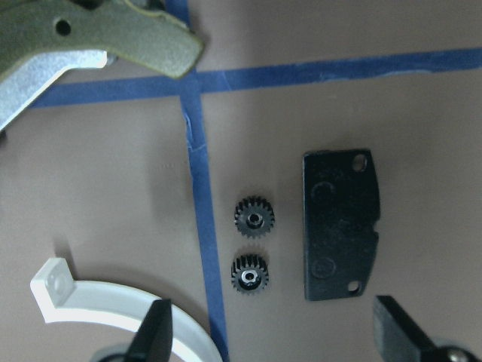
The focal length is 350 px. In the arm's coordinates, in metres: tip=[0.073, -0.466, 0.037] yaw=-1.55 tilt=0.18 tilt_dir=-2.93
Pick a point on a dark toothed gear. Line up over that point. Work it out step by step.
Dark toothed gear: at (253, 213)
Spot straight below the gripper: (262, 259)
Error right in the picture ≈ -0.005 m
Error up in the picture ≈ 0.032 m
Picture right, in the arm's axes = (cos(yaw), sin(yaw)) = (cos(-1.55), sin(-1.55)) = (0.021, -1.000)
Picture up, in the arm's axes = (-sin(yaw), cos(yaw)) = (1.000, 0.021)
Move = error right × picture right + error up × picture up = -0.005 × (0.021, -1.000) + 0.032 × (1.000, 0.021) = (0.032, 0.006) m
New position = tip + move = (0.073, -0.466) + (0.032, 0.006) = (0.105, -0.460) m
Length of the move = √(0.032² + 0.006²) = 0.033 m
Lined up already (within 0.02 m)? 0.033 ≥ 0.02, so no
